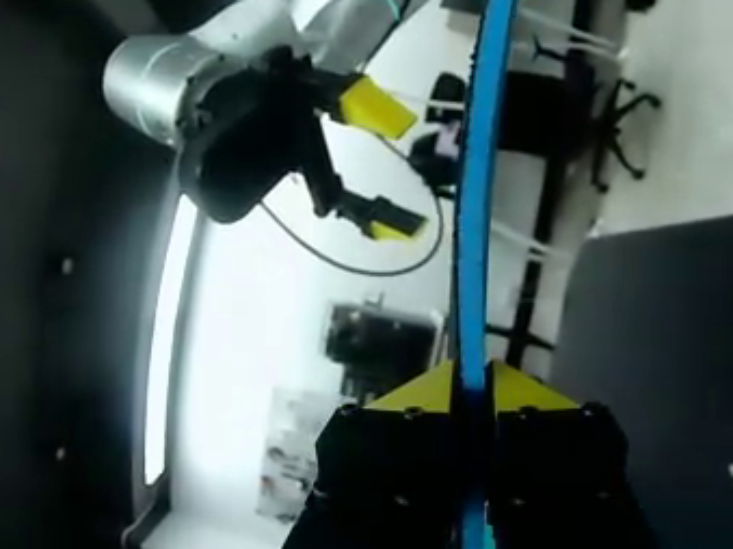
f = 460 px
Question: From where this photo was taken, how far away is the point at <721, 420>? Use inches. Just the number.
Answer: 13.8

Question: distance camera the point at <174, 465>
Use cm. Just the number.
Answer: 349.5

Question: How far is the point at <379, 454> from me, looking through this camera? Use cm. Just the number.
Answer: 7.5

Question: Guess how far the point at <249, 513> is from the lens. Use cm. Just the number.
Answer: 341.6

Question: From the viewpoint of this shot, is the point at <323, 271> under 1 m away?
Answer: No

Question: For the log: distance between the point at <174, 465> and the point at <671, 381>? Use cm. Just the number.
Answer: 399.9

